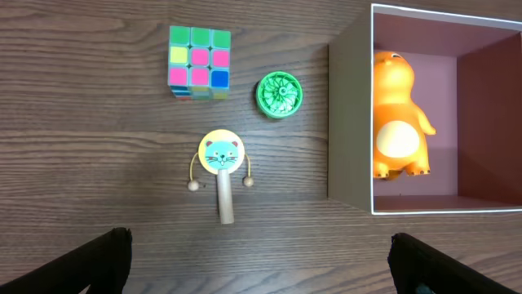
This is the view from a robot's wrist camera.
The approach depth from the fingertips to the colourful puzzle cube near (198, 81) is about 177 millimeters.
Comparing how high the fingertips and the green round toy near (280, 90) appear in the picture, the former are lower.
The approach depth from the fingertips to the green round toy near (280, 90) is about 222 millimeters.
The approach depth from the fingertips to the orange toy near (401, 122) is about 182 millimeters.
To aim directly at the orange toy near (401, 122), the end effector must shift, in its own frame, down.
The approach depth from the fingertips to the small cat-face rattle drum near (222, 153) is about 190 millimeters.
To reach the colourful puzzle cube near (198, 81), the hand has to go left.
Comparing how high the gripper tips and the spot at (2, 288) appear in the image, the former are higher.
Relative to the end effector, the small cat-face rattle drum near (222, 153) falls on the left.
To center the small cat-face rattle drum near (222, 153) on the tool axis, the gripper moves 44 millimeters left and 63 millimeters down.
